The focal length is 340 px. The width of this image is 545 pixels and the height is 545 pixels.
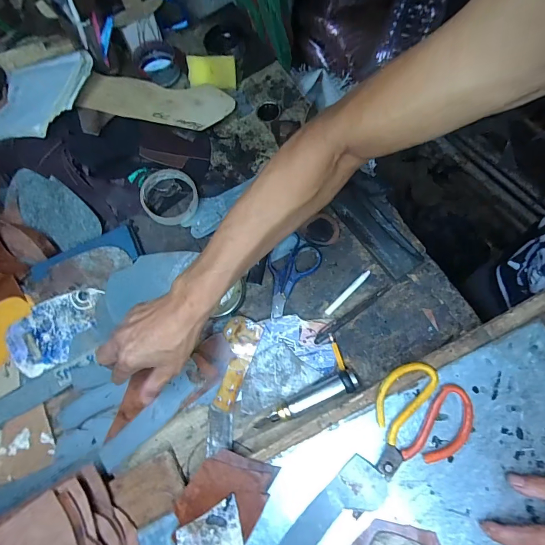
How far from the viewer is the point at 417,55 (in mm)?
247

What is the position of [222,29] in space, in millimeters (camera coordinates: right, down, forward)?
(-95, -463, 652)

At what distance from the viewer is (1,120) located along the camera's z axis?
1.904 feet

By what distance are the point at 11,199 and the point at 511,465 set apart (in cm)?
76.6

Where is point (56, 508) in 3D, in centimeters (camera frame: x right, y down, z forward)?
(-22.8, 24.9, 36.0)

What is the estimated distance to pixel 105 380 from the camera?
46.5cm

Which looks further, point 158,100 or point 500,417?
point 158,100

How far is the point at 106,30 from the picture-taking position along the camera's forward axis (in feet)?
1.893

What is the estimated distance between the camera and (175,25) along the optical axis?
669 millimetres

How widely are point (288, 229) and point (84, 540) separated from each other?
1.254 feet

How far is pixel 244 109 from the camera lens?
613 mm

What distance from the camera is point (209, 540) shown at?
0.381m

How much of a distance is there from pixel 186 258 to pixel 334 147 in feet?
0.858

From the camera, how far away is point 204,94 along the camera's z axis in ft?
1.951

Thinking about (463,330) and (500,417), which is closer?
(500,417)

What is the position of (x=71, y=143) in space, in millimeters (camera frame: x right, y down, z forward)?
(-303, -196, 517)

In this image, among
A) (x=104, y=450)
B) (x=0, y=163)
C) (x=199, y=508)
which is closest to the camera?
(x=199, y=508)

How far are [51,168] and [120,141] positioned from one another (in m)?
0.110

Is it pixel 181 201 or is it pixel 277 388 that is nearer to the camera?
pixel 277 388

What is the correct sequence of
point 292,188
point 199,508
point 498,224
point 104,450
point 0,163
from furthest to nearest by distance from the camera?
1. point 498,224
2. point 0,163
3. point 104,450
4. point 199,508
5. point 292,188

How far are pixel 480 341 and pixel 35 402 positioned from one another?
581mm

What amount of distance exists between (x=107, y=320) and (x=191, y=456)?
21.9cm

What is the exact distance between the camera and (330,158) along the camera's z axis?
32.7 cm
